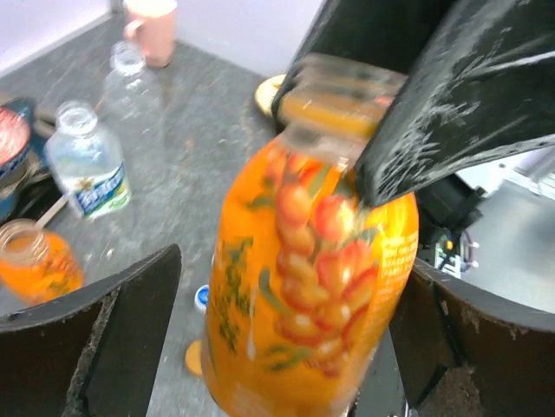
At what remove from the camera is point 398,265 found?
9.1 cm

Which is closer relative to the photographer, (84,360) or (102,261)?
(84,360)

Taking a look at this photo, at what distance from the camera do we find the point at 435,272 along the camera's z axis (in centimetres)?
10.9

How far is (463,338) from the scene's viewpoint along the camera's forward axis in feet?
0.26

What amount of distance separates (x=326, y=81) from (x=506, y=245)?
0.66 meters

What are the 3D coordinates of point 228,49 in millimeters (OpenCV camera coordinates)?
(-123, -363, 763)

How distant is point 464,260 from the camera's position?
564 mm

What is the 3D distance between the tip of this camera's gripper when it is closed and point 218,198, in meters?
0.39

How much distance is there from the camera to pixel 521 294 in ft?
1.81

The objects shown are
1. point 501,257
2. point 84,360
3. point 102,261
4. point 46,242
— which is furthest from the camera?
point 501,257

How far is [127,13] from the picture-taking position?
1.934 ft

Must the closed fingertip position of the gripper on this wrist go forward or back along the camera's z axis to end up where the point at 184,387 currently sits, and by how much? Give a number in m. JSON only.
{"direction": "forward", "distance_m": 0.220}

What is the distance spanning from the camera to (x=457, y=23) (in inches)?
2.79

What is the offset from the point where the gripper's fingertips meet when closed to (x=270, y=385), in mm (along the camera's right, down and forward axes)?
(-2, 33, -49)

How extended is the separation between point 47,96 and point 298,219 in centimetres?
65.8

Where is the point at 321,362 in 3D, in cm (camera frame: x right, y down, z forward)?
(1.1, 4.3, 9.5)

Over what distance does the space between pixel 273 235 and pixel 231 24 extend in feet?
2.51

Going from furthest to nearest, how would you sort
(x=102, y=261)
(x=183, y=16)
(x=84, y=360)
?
(x=183, y=16) > (x=102, y=261) > (x=84, y=360)

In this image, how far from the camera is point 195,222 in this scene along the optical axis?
0.49m

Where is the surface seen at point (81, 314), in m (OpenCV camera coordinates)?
(-0.046, 0.024, 0.078)

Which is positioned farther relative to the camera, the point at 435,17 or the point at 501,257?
the point at 501,257

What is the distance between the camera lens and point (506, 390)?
6.6cm

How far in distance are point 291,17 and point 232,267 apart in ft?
2.32

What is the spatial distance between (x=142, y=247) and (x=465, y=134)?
44.1 cm

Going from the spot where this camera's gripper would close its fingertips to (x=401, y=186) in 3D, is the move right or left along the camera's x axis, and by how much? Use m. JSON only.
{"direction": "right", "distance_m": 0.031}

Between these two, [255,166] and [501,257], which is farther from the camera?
[501,257]

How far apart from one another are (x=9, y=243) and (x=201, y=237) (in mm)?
218
